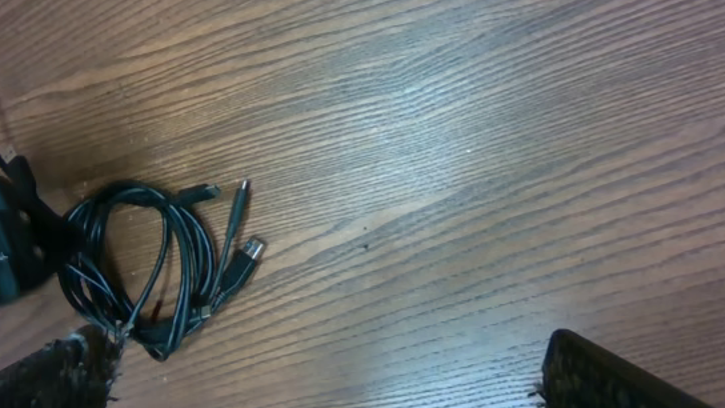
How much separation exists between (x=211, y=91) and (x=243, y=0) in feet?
0.220

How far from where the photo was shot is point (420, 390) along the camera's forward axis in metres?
0.289

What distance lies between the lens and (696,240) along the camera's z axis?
25.8 cm

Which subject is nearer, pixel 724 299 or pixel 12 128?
pixel 724 299

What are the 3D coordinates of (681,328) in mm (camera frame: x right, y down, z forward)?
(184, 72, 262)

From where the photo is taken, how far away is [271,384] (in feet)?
1.006

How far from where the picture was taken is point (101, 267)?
319 millimetres

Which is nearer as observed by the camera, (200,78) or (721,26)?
(721,26)

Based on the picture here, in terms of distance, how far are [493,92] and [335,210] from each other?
0.125 m

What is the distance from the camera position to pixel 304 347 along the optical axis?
0.301 m

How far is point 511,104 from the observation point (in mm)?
269

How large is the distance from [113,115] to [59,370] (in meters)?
0.295

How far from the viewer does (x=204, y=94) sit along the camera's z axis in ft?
0.990

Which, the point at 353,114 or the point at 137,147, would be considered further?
the point at 137,147

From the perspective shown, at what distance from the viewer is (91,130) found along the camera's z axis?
12.55 inches

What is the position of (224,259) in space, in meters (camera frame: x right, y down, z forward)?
(-0.095, 0.038, 0.293)

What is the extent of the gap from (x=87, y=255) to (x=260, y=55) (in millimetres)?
196

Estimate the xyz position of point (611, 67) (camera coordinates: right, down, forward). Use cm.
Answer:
(14.6, -8.0, 25.9)

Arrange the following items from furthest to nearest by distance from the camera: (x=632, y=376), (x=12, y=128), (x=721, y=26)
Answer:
1. (x=12, y=128)
2. (x=721, y=26)
3. (x=632, y=376)

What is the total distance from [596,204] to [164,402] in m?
0.330

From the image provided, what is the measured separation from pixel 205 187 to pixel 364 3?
0.167m

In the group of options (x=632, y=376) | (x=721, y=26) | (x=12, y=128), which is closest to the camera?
(x=632, y=376)

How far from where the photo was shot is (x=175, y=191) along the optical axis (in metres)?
0.310
